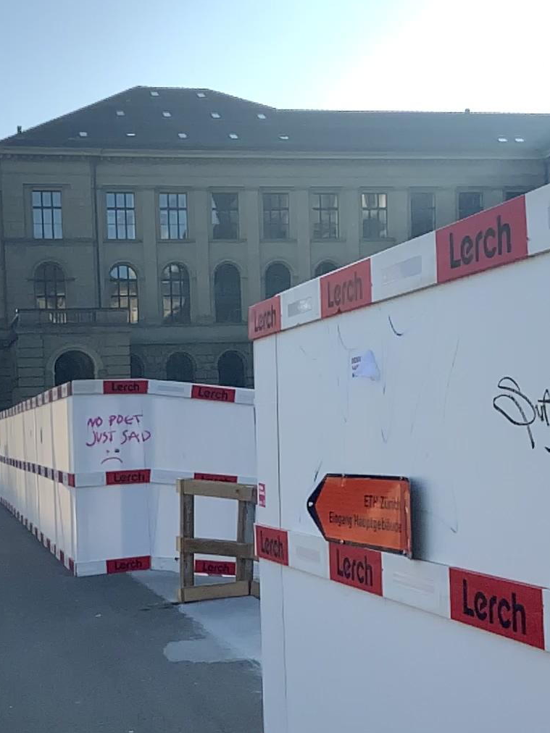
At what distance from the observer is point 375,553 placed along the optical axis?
3817mm

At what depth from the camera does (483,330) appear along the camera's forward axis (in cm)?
311

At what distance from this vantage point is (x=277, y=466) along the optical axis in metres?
4.81

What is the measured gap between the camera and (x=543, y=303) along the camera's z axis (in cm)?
282

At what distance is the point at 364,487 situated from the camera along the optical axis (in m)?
3.89

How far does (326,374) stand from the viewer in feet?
14.8

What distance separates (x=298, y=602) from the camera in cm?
470
